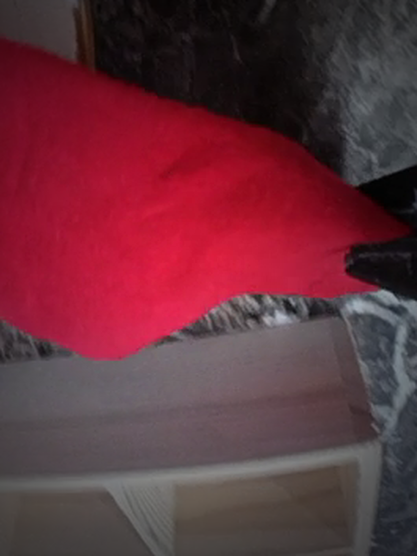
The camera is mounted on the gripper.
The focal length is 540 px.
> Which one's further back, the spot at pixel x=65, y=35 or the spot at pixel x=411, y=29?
the spot at pixel x=411, y=29
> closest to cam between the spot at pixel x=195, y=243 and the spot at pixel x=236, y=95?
the spot at pixel x=195, y=243
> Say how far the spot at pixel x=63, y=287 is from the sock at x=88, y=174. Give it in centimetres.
2.7cm
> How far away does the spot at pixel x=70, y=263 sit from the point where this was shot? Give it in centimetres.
11.7cm
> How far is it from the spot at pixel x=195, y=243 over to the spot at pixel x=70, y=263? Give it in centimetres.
3.1cm
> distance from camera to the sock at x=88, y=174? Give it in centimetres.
10.9cm
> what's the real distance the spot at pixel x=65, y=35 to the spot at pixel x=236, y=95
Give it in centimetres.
5.0cm
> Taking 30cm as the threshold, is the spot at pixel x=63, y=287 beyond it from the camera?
no
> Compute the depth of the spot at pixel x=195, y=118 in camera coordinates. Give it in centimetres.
10.1cm
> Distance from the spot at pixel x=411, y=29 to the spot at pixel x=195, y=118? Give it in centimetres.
6.7cm
